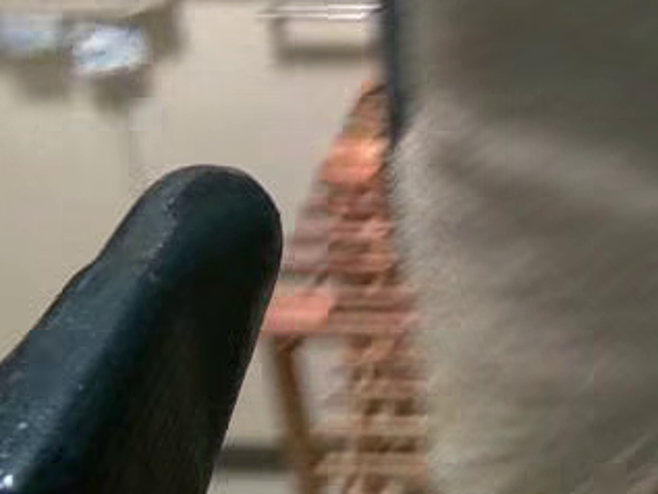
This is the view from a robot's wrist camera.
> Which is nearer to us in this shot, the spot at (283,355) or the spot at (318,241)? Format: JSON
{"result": "spot at (283,355)"}
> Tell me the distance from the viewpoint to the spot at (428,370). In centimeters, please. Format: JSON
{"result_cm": 26.2}
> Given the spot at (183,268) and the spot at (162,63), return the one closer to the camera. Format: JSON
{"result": "spot at (183,268)"}
